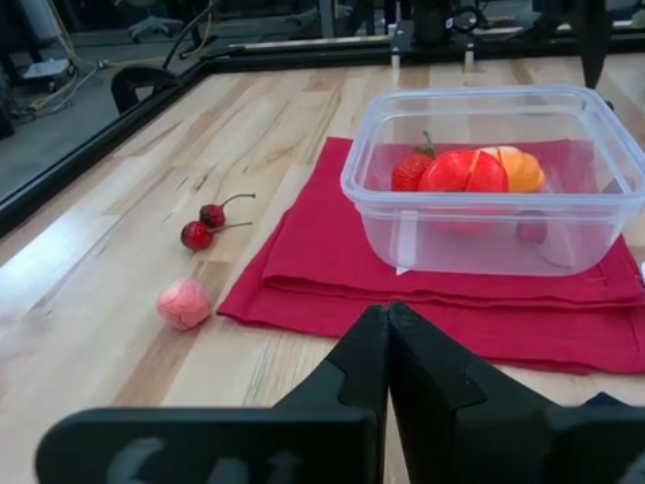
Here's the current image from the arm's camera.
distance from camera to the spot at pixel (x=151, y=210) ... 407 mm
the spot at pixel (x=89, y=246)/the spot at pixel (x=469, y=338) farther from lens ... the spot at pixel (x=89, y=246)
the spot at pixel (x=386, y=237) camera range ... 274 mm
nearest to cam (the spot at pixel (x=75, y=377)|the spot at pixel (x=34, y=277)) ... the spot at pixel (x=75, y=377)
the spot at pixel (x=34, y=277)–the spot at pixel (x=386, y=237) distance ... 274 mm
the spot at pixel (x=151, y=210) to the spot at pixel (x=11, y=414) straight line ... 205 mm
